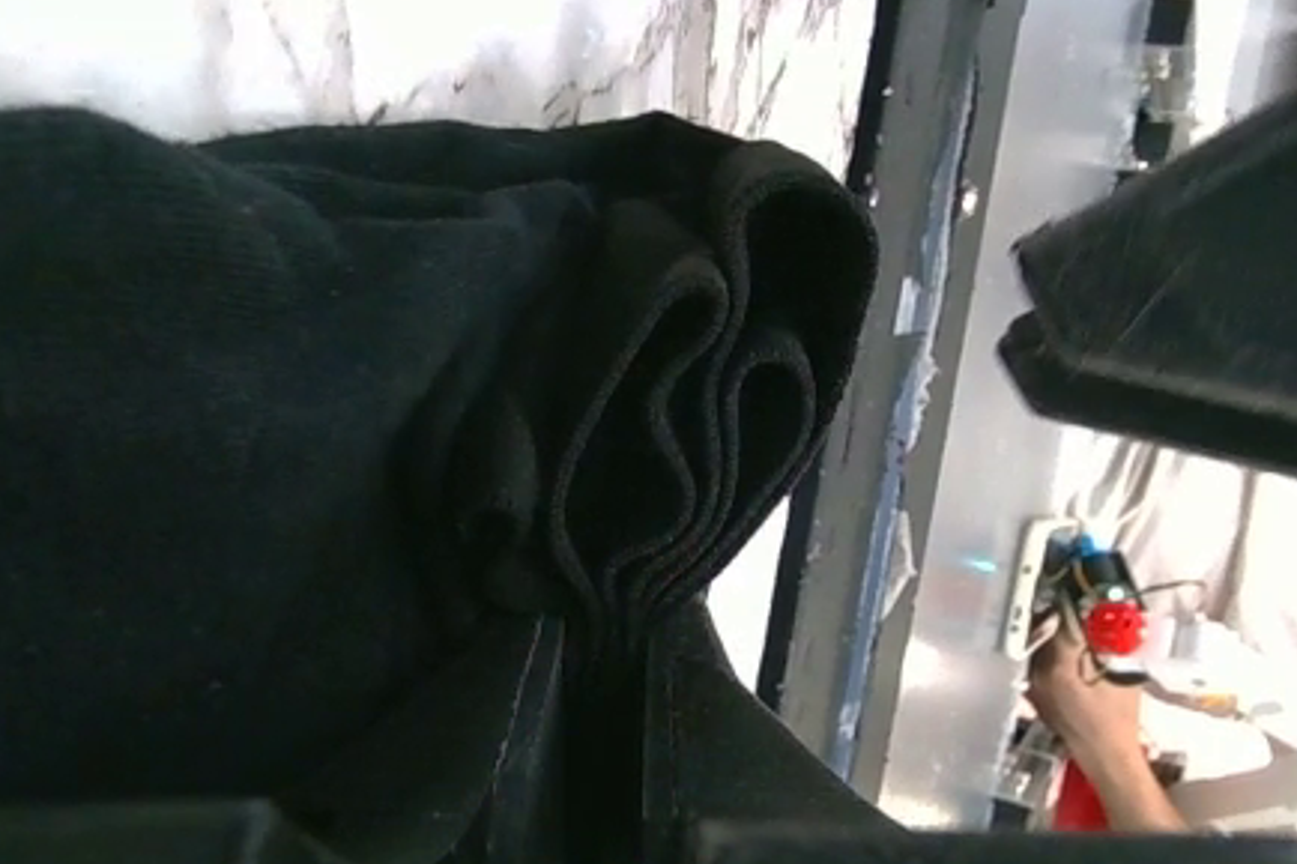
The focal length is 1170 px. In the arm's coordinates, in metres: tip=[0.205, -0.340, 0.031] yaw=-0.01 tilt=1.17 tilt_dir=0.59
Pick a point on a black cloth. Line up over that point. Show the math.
Black cloth: pixel (129, 449)
Spot straight below the gripper: (496, 584)
Offset right in the image ≈ -0.063 m
Offset up in the image ≈ 0.039 m
Image right, in the arm's axes = (cos(yaw), sin(yaw)) = (cos(-0.01), sin(-0.01)) = (1.000, -0.010)
Image up, in the arm's axes = (-sin(yaw), cos(yaw)) = (0.010, 1.000)
Move = offset right * image right + offset up * image up = -0.063 * (1.000, -0.010) + 0.039 * (0.010, 1.000) = (-0.063, 0.040) m
Goal = tip + move = (0.205, -0.340) + (-0.063, 0.040) = (0.142, -0.300) m
Distance to move = sqrt((-0.063)^2 + 0.040^2) = 0.075 m
Already lined up (within 0.02 m)? 0.075 >= 0.02, so no
